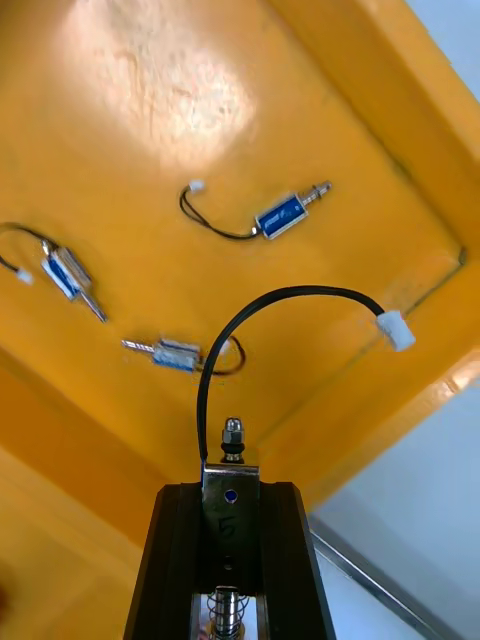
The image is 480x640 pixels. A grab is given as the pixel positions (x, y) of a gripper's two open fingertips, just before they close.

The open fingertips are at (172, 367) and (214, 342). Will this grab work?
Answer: No

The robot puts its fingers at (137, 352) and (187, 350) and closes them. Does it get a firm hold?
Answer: No

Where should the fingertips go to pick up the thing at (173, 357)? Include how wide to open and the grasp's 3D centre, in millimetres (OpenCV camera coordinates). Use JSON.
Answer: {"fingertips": [[159, 373], [164, 326]], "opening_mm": 34, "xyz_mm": [-46, 27, 267]}

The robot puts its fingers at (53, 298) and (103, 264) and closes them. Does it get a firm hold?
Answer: Yes

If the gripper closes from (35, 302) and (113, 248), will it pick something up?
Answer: Yes

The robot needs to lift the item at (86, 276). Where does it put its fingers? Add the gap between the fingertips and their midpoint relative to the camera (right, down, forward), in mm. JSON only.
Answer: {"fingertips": [[54, 298], [103, 264]], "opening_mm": 40, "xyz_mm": [-98, -18, 252]}

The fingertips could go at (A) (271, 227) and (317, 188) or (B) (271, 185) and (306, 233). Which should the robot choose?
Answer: B

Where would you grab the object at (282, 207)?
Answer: [[279, 181], [308, 232]]

